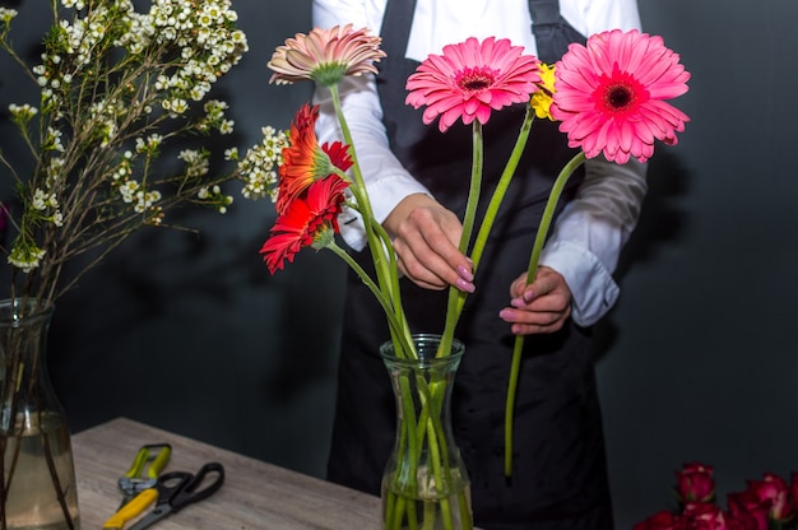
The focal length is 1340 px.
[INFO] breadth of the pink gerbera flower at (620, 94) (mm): 111
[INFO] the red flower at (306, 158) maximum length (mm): 99
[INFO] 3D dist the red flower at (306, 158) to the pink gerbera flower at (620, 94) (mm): 281
